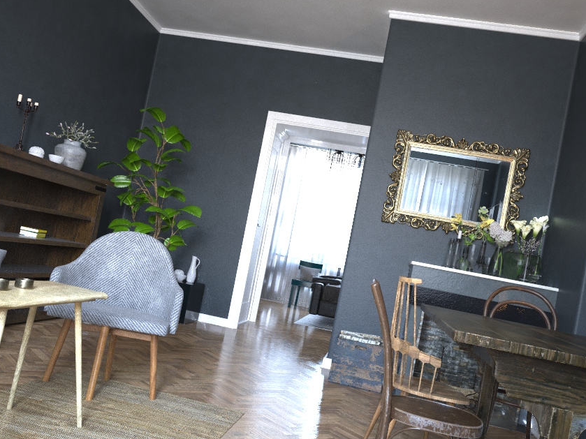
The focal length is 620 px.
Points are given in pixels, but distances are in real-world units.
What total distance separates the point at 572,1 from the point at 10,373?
4.35 metres

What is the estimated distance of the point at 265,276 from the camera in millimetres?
10974

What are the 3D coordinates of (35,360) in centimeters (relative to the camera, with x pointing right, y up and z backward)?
(-143, -79, -341)

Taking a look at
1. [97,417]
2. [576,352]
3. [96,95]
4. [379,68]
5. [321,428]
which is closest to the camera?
[576,352]

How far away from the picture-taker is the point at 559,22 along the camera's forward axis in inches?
191

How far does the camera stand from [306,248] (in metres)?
10.9

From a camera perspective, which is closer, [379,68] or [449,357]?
[449,357]

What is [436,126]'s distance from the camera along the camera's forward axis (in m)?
5.09

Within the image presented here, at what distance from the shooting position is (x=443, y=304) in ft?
14.4

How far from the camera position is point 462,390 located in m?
4.53

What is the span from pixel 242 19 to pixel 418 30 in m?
1.79

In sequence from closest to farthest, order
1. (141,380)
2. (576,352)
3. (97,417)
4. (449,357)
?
(576,352) < (97,417) < (141,380) < (449,357)

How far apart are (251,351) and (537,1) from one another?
3.47m

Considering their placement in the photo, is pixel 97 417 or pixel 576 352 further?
pixel 97 417

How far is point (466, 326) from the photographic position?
6.66 ft

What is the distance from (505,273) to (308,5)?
2.78m

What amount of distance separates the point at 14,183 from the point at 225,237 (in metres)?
2.36

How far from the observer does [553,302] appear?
14.0 feet

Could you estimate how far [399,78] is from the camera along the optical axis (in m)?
5.16

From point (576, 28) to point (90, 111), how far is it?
4120 millimetres

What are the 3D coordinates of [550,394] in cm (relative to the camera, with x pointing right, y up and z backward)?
(78, -53, -189)

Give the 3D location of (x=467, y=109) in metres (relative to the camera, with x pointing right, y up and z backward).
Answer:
(1.41, 0.89, -5.06)

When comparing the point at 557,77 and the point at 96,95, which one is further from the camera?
the point at 96,95
